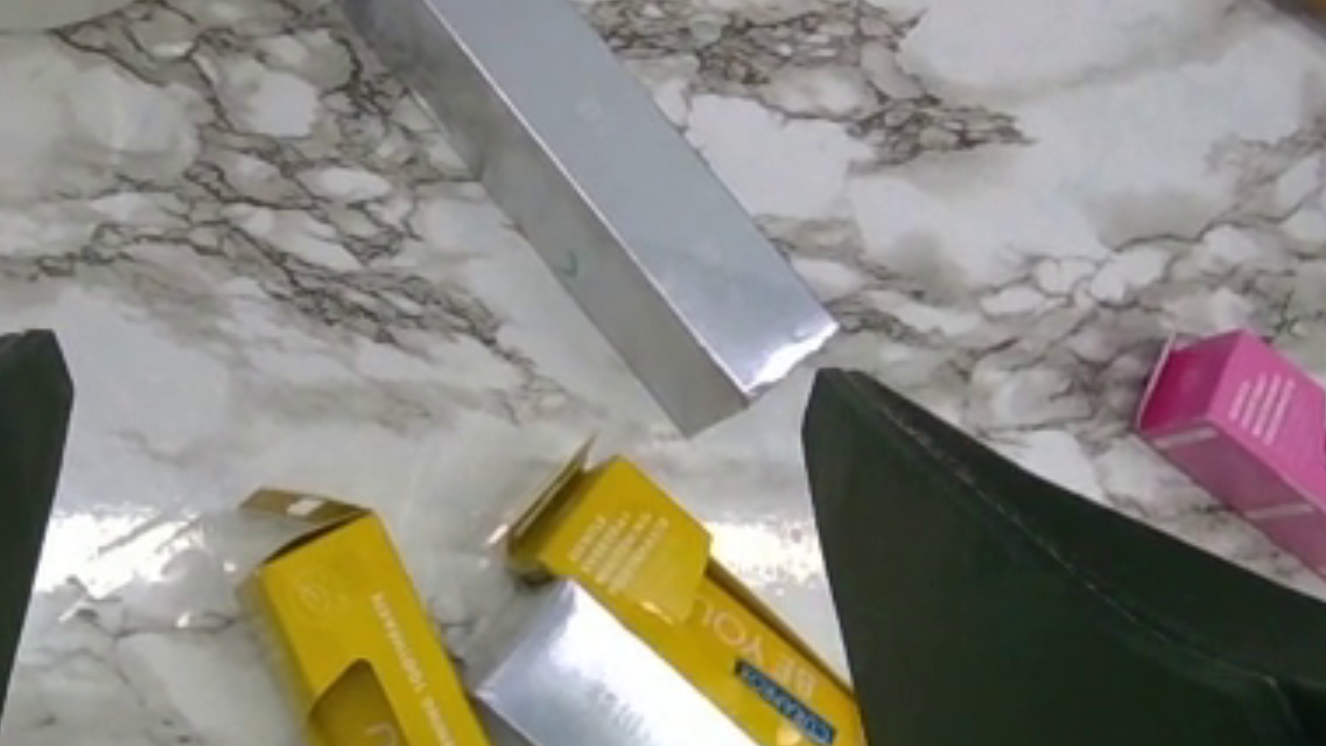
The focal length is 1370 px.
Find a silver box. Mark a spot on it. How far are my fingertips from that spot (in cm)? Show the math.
Where the fingertips would meet: at (419, 400), depth ≈ 14.9 cm
Silver box: at (659, 253), depth ≈ 37.4 cm
Forward = object depth - fingertip depth = 37.4 - 14.9 = 22.5 cm
Right of the fingertips ≈ 5.6 cm
Down from the fingertips ≈ -1.1 cm
Distance = √(forward² + right² + down²) = √(22.5² + 5.6² + (-1.1)²) = 23.2 cm
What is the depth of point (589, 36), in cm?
39.0
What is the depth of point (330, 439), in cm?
37.9
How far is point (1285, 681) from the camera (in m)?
0.07
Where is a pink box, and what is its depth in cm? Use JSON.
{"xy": [1233, 411], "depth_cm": 41.5}
